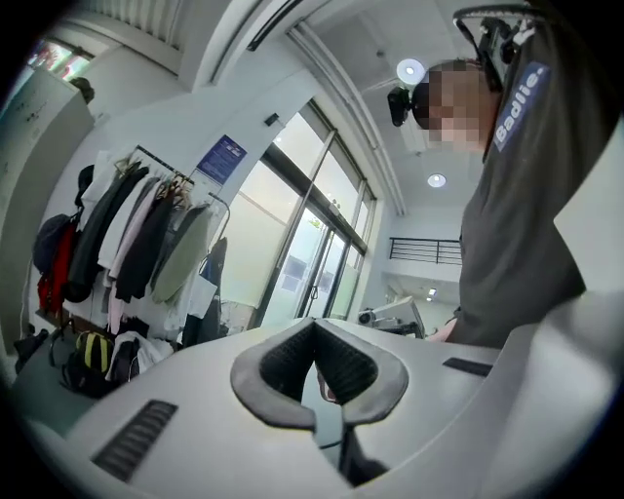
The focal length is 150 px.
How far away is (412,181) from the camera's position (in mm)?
4482

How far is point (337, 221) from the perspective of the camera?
3.007m

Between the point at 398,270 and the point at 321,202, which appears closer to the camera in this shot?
the point at 321,202

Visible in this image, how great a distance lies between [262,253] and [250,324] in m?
1.010

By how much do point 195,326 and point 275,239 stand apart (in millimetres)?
1447

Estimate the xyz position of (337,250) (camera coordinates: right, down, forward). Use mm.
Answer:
(545, 78, 3224)

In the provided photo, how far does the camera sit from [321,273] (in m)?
2.793

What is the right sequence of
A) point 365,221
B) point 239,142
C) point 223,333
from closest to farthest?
point 239,142
point 223,333
point 365,221

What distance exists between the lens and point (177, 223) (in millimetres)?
741

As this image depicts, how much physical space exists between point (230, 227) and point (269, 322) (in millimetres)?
1483

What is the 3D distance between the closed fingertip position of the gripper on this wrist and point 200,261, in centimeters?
94.2

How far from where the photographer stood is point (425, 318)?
5001 mm

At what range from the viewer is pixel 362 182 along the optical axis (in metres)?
4.024

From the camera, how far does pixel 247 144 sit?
1.308 m

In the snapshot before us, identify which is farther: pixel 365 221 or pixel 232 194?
pixel 365 221

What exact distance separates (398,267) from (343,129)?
13.895 feet

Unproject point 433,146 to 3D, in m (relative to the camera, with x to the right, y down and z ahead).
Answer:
(3.524, -2.964, 3.099)

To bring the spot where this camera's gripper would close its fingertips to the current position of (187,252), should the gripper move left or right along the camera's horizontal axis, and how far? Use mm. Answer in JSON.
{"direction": "left", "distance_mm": 724}

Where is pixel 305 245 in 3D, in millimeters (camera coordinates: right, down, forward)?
(-128, -40, 2513)

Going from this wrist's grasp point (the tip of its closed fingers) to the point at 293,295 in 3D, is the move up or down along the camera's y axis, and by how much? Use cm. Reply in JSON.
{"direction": "down", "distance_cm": 75.8}

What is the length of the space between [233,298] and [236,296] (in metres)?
0.044

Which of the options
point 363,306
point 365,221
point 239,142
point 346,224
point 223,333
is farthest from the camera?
point 365,221

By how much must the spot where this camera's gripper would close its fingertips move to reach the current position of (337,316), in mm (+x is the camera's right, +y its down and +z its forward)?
(603, 1657, 3324)

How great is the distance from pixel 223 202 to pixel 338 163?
2.952 m

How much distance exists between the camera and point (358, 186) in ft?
12.861

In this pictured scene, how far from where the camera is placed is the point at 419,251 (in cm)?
421.6

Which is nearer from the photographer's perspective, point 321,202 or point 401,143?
point 321,202
